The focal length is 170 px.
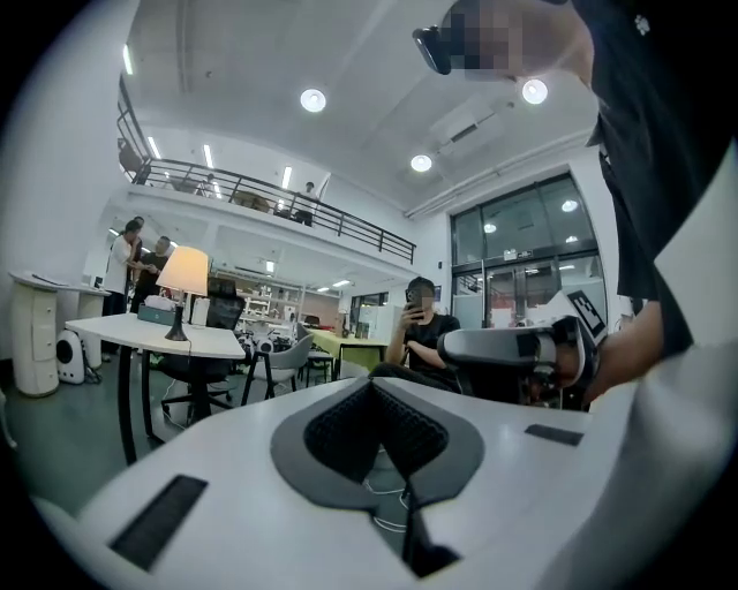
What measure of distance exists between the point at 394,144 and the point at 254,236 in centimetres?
407.3

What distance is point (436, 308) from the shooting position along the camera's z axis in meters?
4.394

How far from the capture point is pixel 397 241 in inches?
199.82

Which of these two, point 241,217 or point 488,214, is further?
point 488,214

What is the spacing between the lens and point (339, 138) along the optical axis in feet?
11.659

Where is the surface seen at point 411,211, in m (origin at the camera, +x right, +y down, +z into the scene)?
(1.348, -2.734, 5.305)

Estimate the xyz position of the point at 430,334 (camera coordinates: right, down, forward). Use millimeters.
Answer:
(385, 251, 1056)

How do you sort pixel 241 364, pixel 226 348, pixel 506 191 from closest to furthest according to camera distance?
1. pixel 226 348
2. pixel 241 364
3. pixel 506 191

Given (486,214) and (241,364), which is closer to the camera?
(241,364)

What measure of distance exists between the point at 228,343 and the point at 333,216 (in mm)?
3995

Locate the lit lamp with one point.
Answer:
[183, 279]

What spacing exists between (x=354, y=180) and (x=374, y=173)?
26.08 inches

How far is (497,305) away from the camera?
11.149ft

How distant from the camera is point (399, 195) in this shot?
5090 mm

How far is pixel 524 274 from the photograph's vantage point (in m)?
2.965

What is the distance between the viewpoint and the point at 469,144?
2.962m

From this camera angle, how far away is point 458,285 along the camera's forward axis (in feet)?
14.523

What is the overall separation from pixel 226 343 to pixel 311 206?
3948 millimetres
